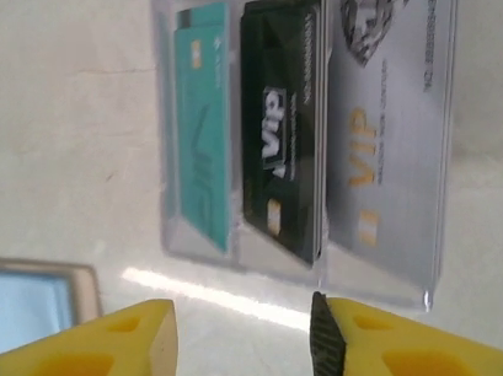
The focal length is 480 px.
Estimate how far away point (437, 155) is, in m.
0.133
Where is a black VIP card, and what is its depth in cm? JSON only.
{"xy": [281, 128], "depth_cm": 16.2}
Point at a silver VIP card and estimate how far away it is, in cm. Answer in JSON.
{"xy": [391, 128], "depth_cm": 14.5}
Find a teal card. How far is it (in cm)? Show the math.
Position in the image: (202, 140)
Opposite edges: (201, 6), (202, 235)
Apparent span = √((202 − 201)² + (235 − 6)²) = 229 px
Actual span ≈ 9.3 cm
Depth = focal length × actual span ÷ apparent span = 480 × 9.3 ÷ 229 = 19.5 cm
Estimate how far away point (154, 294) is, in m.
0.254
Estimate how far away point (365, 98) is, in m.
0.153
